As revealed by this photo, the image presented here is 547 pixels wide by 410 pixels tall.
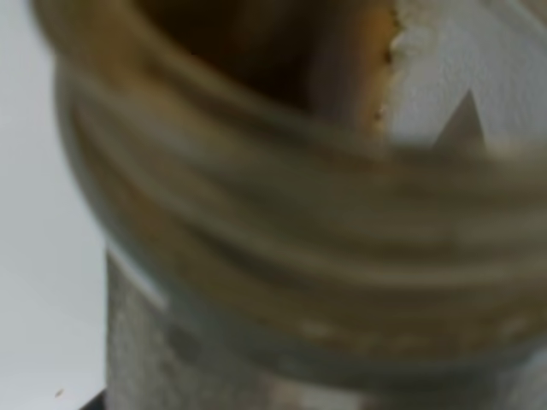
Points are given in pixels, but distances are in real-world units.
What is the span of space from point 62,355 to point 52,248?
0.317ft

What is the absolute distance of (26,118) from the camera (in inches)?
8.18

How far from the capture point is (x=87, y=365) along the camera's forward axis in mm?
358

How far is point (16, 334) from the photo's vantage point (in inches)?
10.85

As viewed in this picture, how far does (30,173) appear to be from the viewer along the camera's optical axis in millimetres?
225

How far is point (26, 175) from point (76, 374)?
0.598 ft

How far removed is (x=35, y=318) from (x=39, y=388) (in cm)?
6.8

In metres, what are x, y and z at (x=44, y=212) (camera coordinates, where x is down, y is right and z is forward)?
(0.002, -0.107, 0.245)

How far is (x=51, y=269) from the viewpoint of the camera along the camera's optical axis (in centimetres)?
27.1

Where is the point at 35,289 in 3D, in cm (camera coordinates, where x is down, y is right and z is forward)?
(4.2, -12.2, 26.9)

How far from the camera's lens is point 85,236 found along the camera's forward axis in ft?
0.921

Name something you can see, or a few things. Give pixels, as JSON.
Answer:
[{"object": "bottle", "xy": [282, 213]}]

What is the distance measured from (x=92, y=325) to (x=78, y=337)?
1.2cm

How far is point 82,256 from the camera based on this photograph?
0.943 ft

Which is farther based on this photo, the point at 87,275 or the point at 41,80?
the point at 87,275

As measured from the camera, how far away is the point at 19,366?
292 mm
